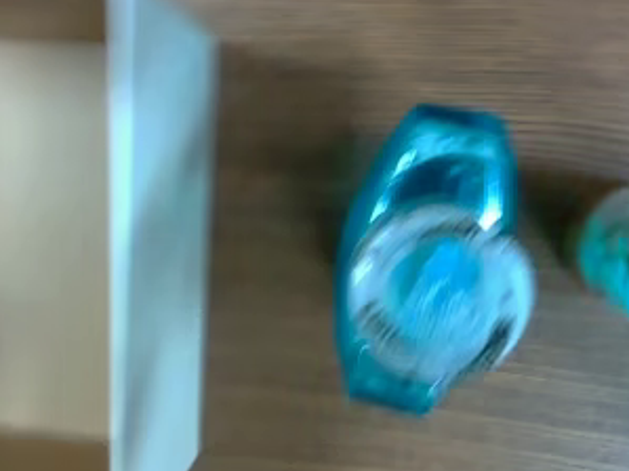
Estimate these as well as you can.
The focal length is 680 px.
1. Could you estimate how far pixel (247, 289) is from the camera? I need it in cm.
Approximately 30.1 centimetres.
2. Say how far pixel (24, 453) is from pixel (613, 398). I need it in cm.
Approximately 25.7 centimetres.
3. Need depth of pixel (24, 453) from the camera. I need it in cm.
Approximately 29.2 centimetres.
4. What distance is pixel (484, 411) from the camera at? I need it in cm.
Approximately 29.6 centimetres.
